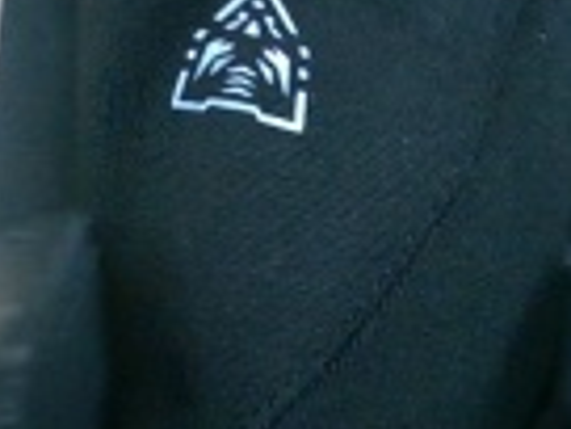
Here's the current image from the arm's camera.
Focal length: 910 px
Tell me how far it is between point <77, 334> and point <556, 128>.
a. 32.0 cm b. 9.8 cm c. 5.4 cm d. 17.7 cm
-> c
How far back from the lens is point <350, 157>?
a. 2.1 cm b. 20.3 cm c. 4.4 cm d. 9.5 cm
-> d
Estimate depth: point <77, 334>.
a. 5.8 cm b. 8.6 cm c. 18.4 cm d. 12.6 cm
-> b
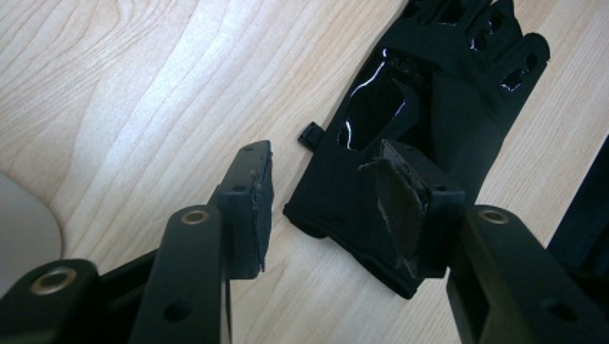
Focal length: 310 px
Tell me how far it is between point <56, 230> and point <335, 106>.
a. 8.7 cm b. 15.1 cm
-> b
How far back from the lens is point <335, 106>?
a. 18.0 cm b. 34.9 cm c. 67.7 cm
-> a
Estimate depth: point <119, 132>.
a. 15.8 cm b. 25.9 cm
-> a
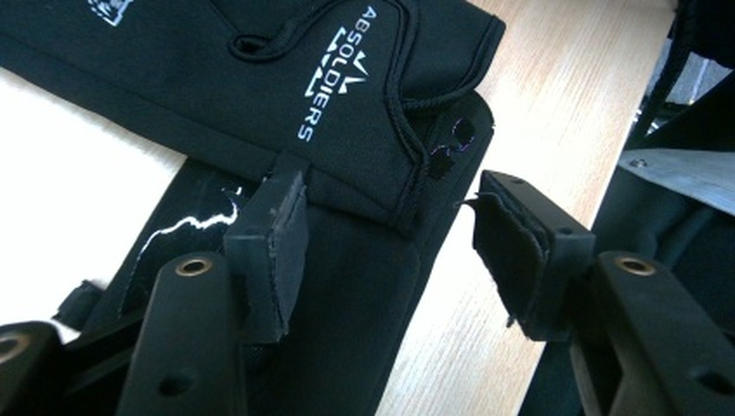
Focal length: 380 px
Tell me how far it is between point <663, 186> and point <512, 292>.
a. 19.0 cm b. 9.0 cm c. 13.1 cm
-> a
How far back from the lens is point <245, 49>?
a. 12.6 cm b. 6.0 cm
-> a
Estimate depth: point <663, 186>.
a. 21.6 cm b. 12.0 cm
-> a
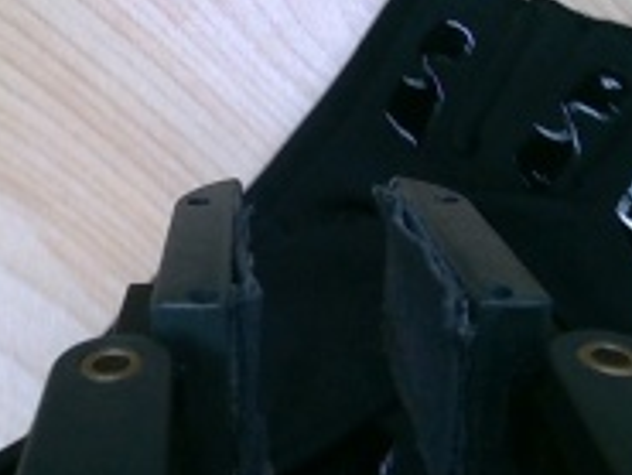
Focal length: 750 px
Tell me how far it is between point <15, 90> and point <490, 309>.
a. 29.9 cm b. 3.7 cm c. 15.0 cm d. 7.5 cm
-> c
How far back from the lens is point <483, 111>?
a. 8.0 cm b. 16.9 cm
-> b
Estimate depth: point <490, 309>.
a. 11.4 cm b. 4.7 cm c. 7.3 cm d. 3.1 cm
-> c
